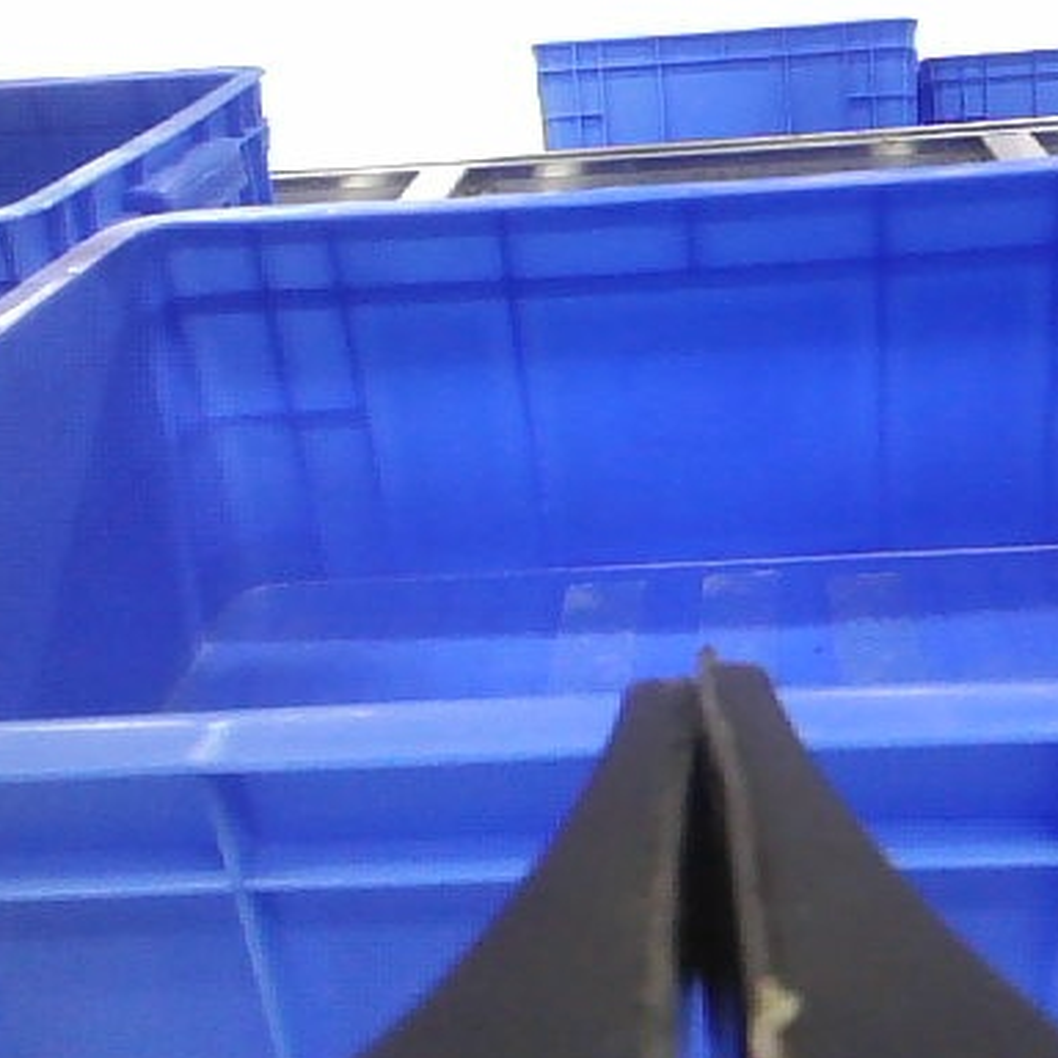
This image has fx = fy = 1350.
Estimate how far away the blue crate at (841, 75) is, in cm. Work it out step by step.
Real size ≈ 41.8 cm
Opposite edges: (541, 97), (915, 72)
Size in pixels = √((915 - 541)² + (97 - 72)²) = 375 px
Depth = focal length × real size / size in pixels = 1350 × 41.8 / 375 = 150.5 cm
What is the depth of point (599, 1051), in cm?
6.4
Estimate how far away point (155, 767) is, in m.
0.214
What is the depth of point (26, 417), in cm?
41.7
